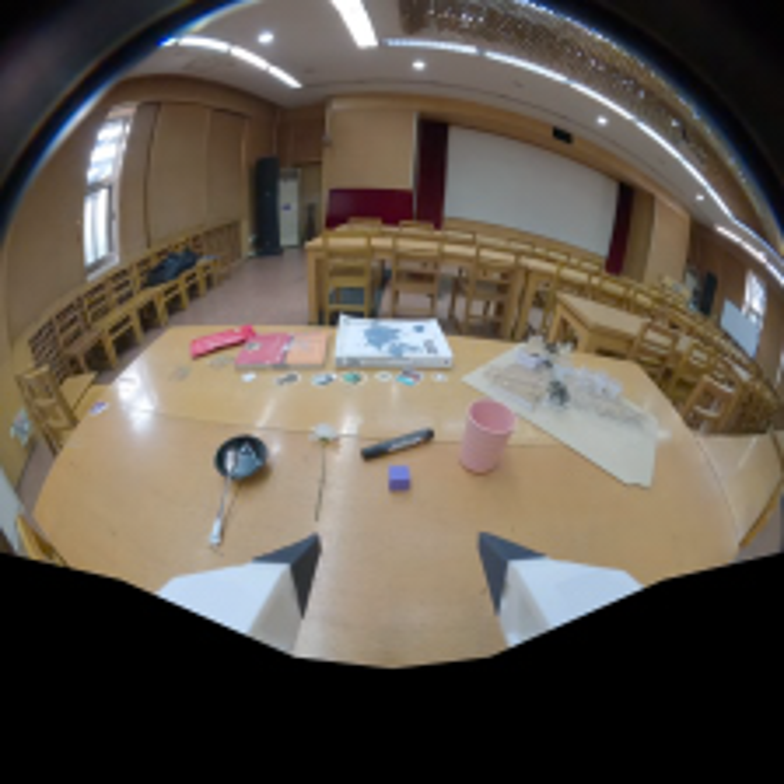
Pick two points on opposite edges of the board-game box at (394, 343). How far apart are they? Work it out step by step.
Physical size ≈ 28.8 cm
Edges: (338, 341), (450, 345)
Apparent size = √((450 − 338)² + (345 − 341)²) = 112 px
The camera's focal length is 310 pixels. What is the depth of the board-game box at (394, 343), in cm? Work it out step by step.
Depth = focal length × physical size ÷ apparent size = 310 × 28.8 ÷ 112 = 79.7 cm
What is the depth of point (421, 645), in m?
0.264
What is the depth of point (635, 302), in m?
2.188
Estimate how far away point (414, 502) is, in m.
0.441
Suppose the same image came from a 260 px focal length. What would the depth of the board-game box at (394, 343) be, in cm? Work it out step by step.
Depth = focal length × physical size ÷ apparent size = 260 × 28.8 ÷ 112 = 66.9 cm
